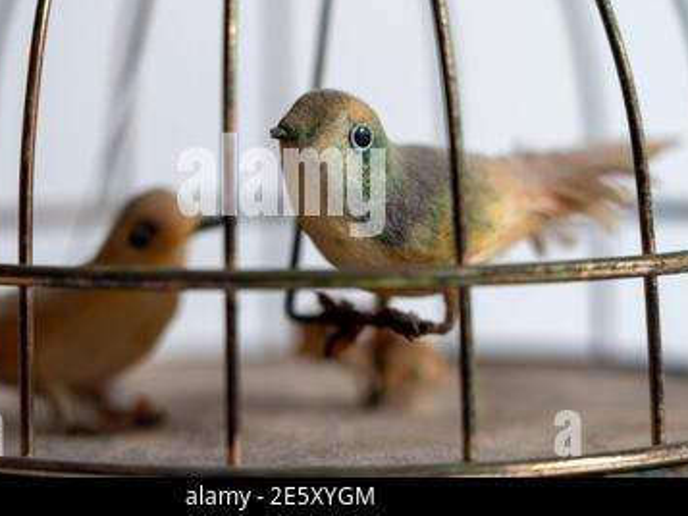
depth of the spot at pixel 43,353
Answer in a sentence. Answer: The distance from the camera to the spot at pixel 43,353 is 0.301 m.
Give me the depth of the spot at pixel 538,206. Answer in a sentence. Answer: The camera is separated from the spot at pixel 538,206 by 0.286 m.
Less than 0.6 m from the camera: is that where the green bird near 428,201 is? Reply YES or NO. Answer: YES
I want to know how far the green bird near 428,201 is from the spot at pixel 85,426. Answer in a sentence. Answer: The distance from the green bird near 428,201 to the spot at pixel 85,426 is 0.060 m.
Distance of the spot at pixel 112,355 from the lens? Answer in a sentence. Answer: The camera is separated from the spot at pixel 112,355 by 0.305 m.
